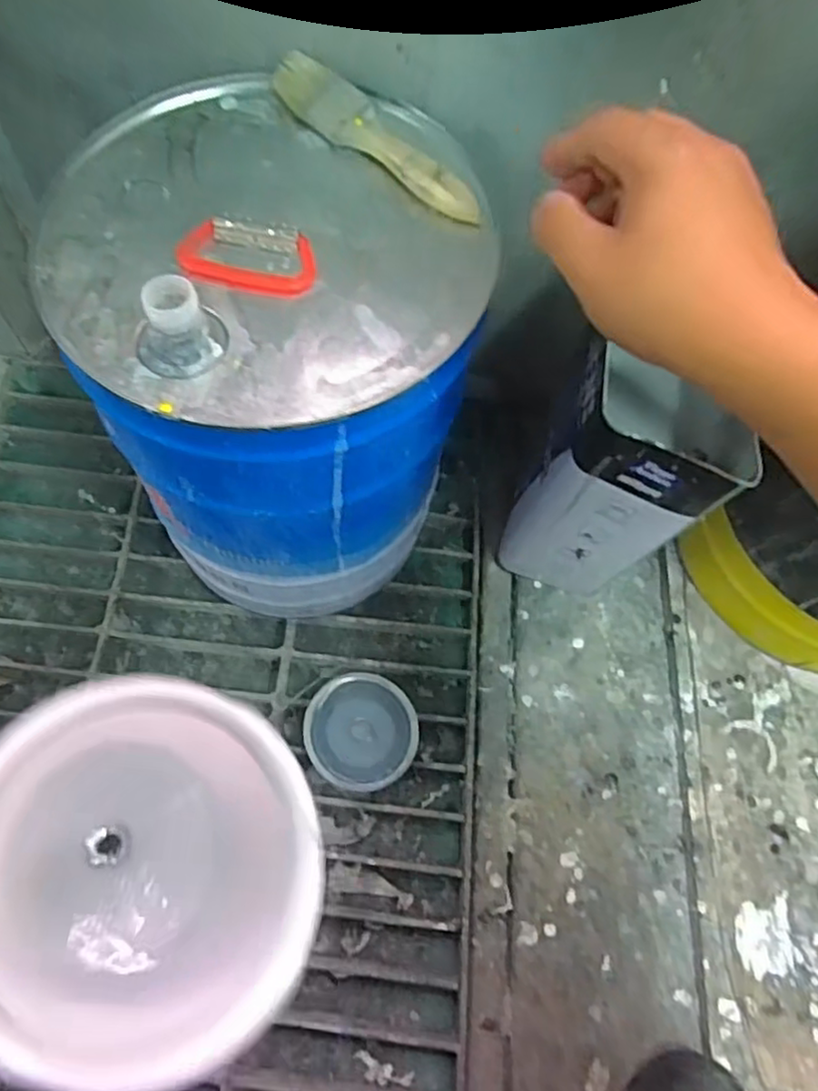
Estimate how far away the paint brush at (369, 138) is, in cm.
41.1
